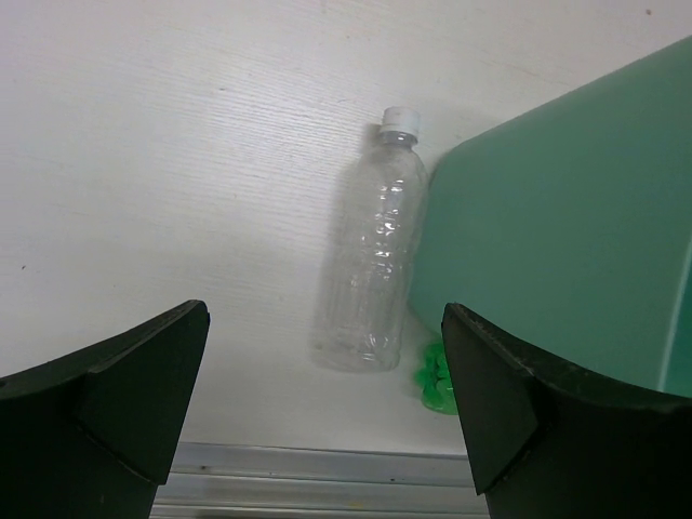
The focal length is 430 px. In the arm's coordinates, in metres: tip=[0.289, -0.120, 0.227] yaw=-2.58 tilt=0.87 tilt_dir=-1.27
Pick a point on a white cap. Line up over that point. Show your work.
White cap: at (402, 119)
Spot straight below the gripper: (259, 269)
Offset right in the image ≈ 0.105 m
Offset up in the image ≈ 0.117 m
Image right, in the arm's axes = (cos(yaw), sin(yaw)) = (cos(-2.58), sin(-2.58)) = (-0.846, -0.533)
Image up, in the arm's axes = (-sin(yaw), cos(yaw)) = (0.533, -0.846)
Move = offset right * image right + offset up * image up = 0.105 * (-0.846, -0.533) + 0.117 * (0.533, -0.846) = (-0.026, -0.155) m
Target = tip + move = (0.289, -0.120) + (-0.026, -0.155) = (0.263, -0.275) m
Length of the move = sqrt((-0.026)^2 + (-0.155)^2) = 0.157 m
Lined up before moving (within 0.02 m)? 0.157 >= 0.02, so no
